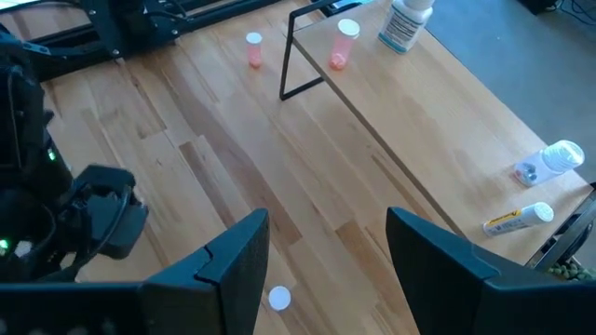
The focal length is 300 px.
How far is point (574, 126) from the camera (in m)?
1.829
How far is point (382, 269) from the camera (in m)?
0.451
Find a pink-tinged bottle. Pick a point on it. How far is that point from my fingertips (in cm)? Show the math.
Where the fingertips would meet: at (333, 219), depth ≈ 10.9 cm
Pink-tinged bottle: at (253, 36), depth ≈ 52.7 cm
Forward = object depth − fingertip depth = 52.7 − 10.9 = 41.8 cm
Right of the fingertips ≈ -9.9 cm
Down from the fingertips ≈ -25.0 cm
Total distance = √(forward² + right² + down²) = √(41.8² + (-9.9)² + (-25.0)²) = 49.7 cm
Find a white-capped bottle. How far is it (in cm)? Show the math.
Location: (562, 156)
Edges: (542, 150), (555, 176)
Size in pixels = √((555 − 542)² + (176 − 150)²) = 29 px
Real size ≈ 3.2 cm
Depth = focal length × real size ÷ size in pixels = 300 × 3.2 ÷ 29 = 33.1 cm
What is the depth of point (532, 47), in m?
2.087
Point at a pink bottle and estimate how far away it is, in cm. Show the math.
Location: (348, 27)
Edges: (338, 70), (350, 19)
Size in pixels = √((350 − 338)² + (70 − 19)²) = 52 px
Real size ≈ 6.5 cm
Depth = focal length × real size ÷ size in pixels = 300 × 6.5 ÷ 52 = 37.5 cm
